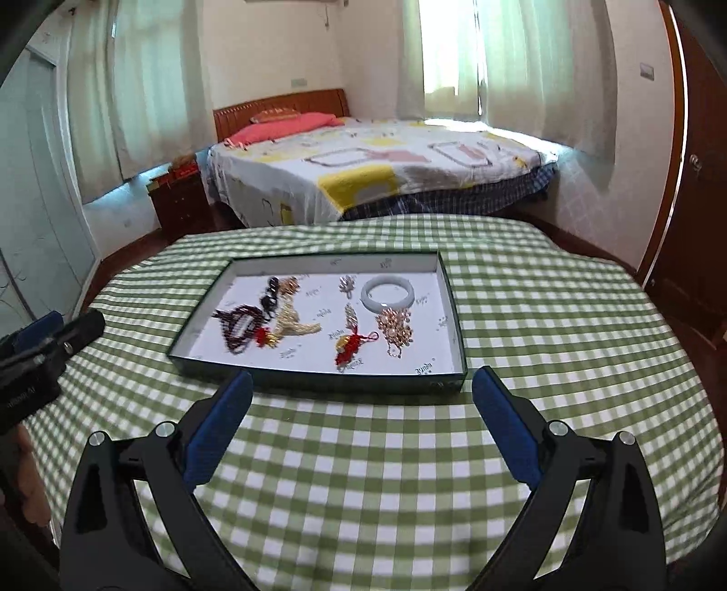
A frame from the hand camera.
Please determine how far apart the green-checked tablecloth at 363,454 and the spot at pixel 368,527 are. Answer in inches.
Answer: Roughly 2.6 in.
What is the true 3D distance from the spot at pixel 439,323 to the spot at pixel 524,433 (inches)?
Answer: Roughly 10.2 in.
Judge whether the green-checked tablecloth at 363,454 lies more than 4.1 in away from the camera.
Answer: Yes.
Distance from camera to the spot at pixel 238,167 minus distance to the spot at pixel 436,272: what is it (inches)?
Answer: Roughly 31.8 in.
